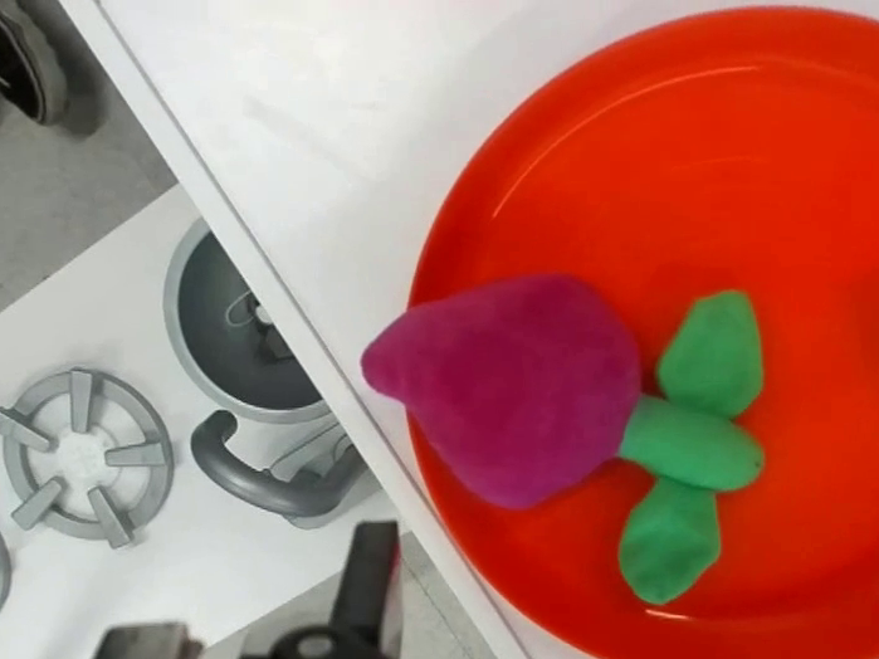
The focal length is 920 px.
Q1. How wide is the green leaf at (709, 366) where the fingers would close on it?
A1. 2.8 cm.

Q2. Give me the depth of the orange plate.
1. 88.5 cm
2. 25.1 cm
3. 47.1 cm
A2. 2. 25.1 cm

